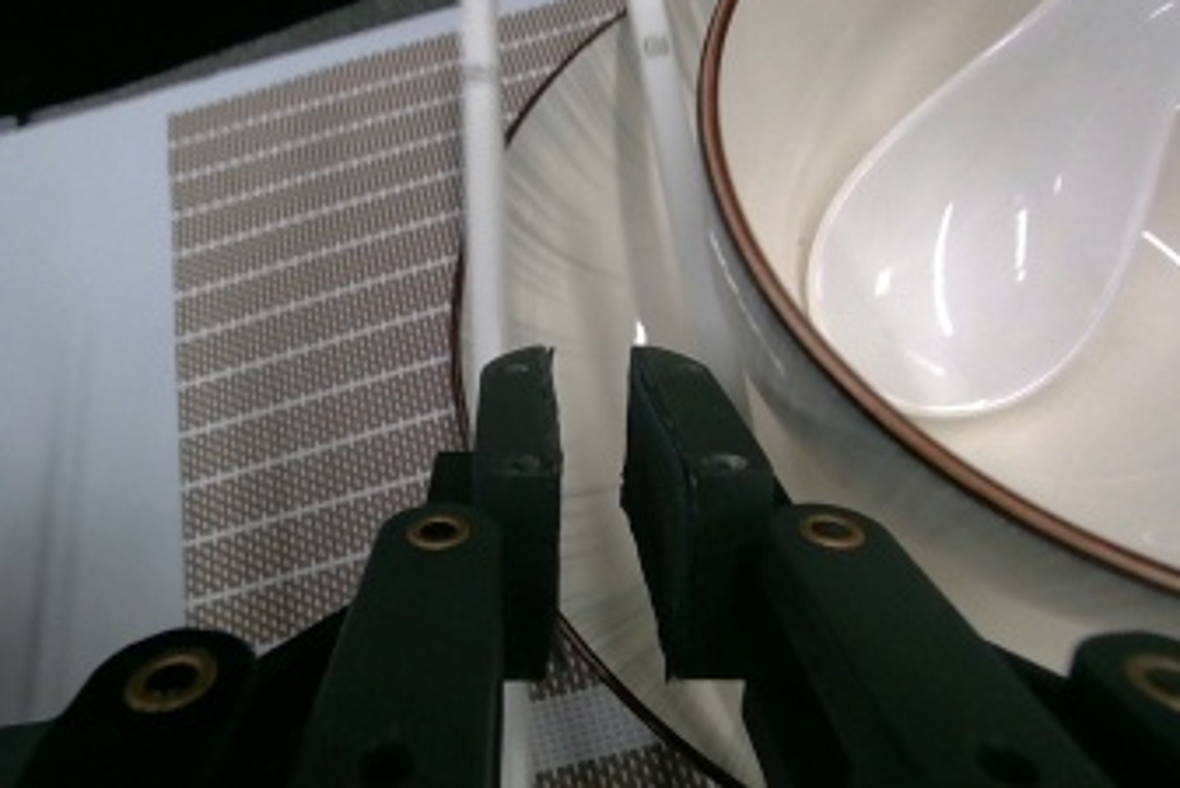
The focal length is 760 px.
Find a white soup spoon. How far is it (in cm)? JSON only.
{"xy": [996, 229], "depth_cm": 11.8}
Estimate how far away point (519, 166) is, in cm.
15.1
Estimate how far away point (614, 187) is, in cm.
15.7
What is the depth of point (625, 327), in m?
0.152
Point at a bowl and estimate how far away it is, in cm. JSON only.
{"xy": [1013, 422], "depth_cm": 12.2}
